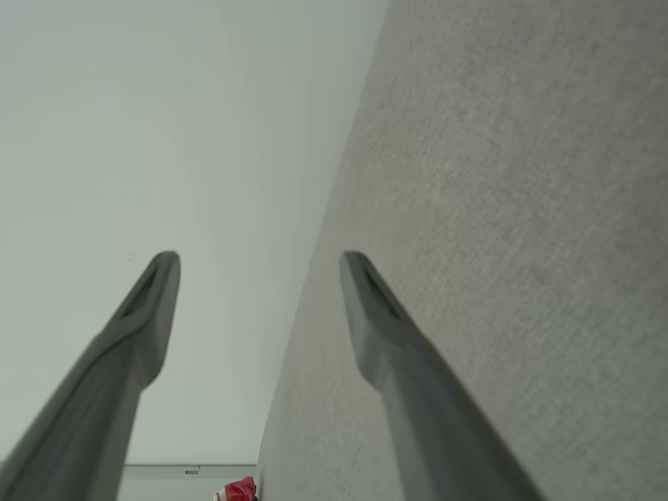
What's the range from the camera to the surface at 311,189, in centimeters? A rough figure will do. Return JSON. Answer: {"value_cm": 64}
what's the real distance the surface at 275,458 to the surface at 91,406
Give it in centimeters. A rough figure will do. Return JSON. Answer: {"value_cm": 53}
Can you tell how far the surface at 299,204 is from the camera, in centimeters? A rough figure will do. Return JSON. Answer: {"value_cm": 65}
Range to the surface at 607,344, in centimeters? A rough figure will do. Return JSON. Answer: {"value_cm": 15}
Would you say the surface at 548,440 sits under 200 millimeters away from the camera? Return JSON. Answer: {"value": true}
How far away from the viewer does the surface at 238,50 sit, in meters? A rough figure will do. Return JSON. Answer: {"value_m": 0.50}
